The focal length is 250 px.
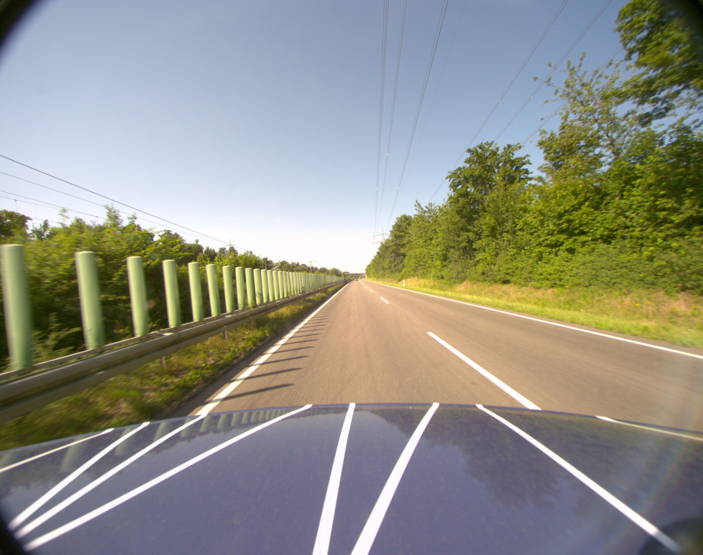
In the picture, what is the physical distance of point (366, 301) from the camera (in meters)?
16.9

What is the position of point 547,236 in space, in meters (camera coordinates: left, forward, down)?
(-10.09, 12.79, -2.28)

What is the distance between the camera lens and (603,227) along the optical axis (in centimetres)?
1029

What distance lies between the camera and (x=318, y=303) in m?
16.3

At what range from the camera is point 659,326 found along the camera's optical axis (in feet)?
22.6

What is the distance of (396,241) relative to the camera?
5040 centimetres

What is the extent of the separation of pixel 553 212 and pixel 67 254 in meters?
17.0

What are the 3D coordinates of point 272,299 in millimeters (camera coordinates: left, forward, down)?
(3151, 9662, 758)

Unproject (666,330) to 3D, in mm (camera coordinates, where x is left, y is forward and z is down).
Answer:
(-8434, 6647, 1350)

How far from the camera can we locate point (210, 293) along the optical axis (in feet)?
18.5

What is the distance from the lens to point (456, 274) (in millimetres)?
23154

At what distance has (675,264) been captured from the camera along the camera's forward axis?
743cm

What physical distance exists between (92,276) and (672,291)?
15839 mm

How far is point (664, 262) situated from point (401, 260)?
4336 centimetres

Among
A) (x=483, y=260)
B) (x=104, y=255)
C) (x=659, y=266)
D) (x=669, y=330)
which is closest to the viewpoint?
(x=104, y=255)

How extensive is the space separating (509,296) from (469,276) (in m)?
6.86

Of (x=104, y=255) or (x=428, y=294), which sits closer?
(x=104, y=255)

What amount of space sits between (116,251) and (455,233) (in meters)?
23.1

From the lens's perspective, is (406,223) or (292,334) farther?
(406,223)

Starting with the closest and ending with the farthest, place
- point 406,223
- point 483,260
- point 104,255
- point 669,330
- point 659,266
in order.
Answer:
1. point 104,255
2. point 669,330
3. point 659,266
4. point 483,260
5. point 406,223

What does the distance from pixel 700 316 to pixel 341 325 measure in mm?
9881

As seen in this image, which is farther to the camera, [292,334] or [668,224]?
[668,224]

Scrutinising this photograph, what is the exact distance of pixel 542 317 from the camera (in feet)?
28.6
